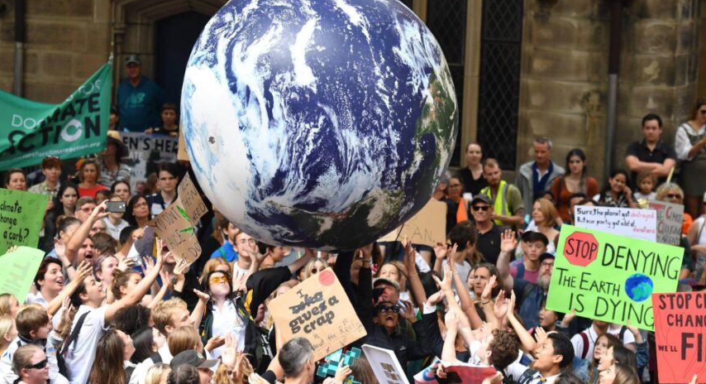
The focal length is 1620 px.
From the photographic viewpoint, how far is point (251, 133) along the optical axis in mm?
8164

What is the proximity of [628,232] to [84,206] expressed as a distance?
431 centimetres

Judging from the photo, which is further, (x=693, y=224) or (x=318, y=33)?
(x=693, y=224)

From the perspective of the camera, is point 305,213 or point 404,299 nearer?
point 305,213

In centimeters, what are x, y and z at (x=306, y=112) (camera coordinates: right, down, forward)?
(-23, -39, 806)

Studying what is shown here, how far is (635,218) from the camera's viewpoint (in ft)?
40.5

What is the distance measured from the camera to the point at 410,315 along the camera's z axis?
1034 centimetres

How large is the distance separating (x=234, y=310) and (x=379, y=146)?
2.72 m

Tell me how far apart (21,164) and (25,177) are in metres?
0.49

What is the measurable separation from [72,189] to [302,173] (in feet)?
20.0

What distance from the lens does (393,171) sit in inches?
323

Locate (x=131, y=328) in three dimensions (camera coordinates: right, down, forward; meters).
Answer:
(-1.35, 0.83, 9.82)

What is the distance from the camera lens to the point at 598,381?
31.0ft

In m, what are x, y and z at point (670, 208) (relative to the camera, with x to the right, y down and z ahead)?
(2.59, 0.13, 13.19)

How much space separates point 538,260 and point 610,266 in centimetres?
137

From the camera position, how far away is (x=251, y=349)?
32.7ft

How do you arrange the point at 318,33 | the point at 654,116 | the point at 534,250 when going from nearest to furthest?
the point at 318,33, the point at 534,250, the point at 654,116

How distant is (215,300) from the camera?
10602 mm

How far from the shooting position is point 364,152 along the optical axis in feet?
26.6

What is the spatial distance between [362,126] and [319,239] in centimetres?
75

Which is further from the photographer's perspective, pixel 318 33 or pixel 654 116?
pixel 654 116

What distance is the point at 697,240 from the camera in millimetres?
13873

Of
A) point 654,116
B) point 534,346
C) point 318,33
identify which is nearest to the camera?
point 318,33
